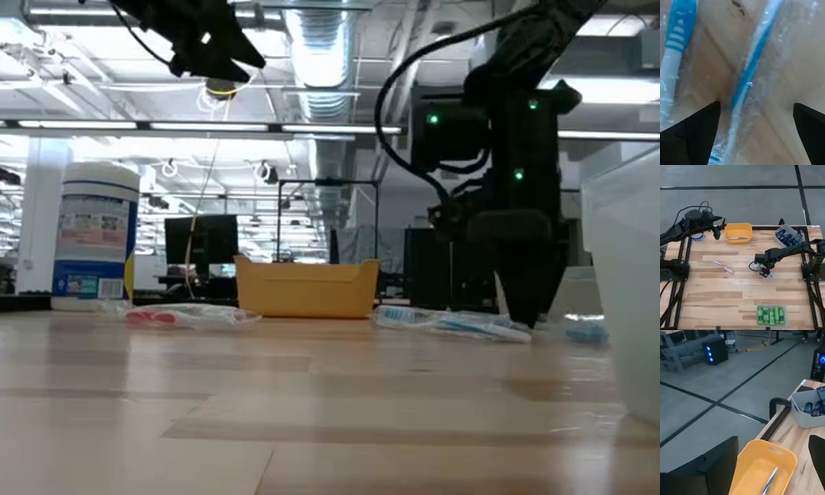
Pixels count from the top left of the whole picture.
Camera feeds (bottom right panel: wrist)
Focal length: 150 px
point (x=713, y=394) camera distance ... 8.3 feet
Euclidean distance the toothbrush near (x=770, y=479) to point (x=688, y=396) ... 8.0 feet
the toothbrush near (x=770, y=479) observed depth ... 1.3 feet
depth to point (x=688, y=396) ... 8.5 feet
